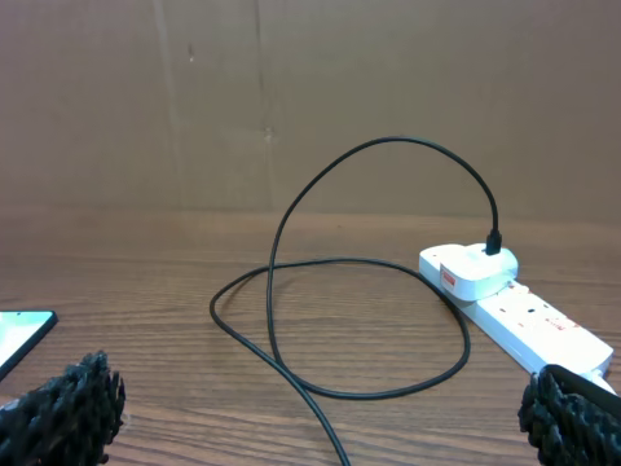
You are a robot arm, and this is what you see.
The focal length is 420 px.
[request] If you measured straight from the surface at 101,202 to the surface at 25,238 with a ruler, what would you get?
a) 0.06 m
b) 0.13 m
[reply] b
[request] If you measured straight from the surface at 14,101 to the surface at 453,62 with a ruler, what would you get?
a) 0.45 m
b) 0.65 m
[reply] b
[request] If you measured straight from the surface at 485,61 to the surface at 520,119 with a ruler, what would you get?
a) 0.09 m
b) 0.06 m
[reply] a
